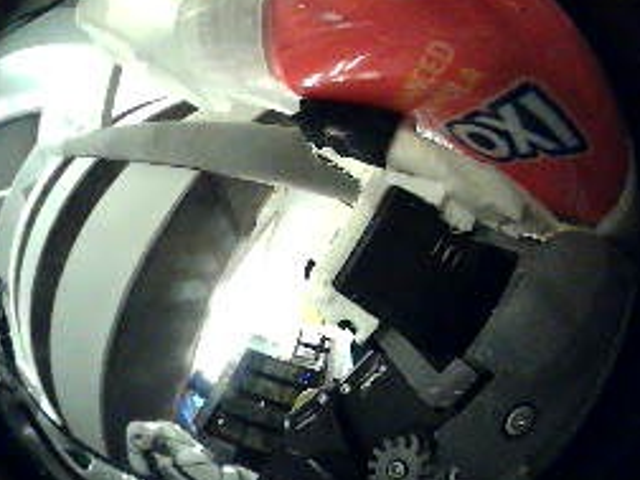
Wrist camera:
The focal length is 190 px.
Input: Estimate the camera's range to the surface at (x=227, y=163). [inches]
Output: Estimated at 65.3 inches.
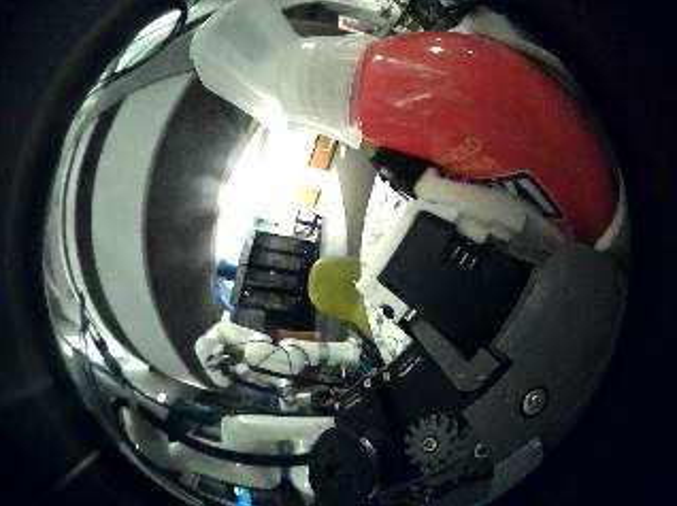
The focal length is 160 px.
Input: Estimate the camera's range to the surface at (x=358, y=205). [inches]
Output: Estimated at 100.7 inches.
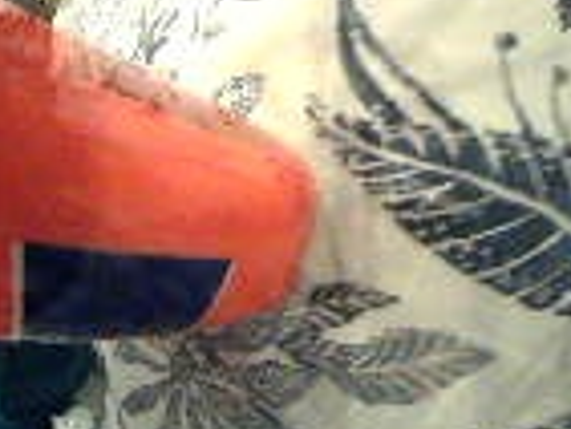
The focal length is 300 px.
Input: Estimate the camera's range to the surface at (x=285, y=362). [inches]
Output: Estimated at 3.0 inches.
